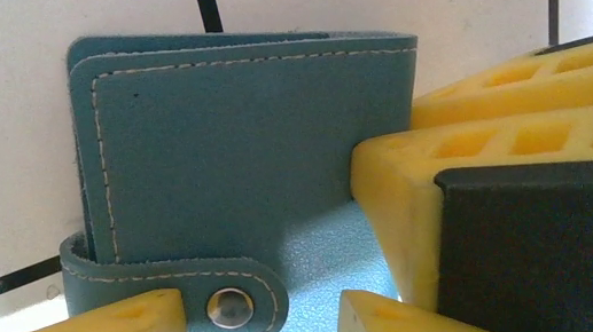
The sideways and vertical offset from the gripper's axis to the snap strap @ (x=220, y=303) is 8 mm to the left and 2 mm up.
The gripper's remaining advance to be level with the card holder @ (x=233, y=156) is 11 mm.
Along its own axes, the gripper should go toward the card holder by 5 mm to the left and 30 mm up.
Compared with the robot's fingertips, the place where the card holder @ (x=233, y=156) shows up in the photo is higher.
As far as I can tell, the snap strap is 93 mm from the camera.
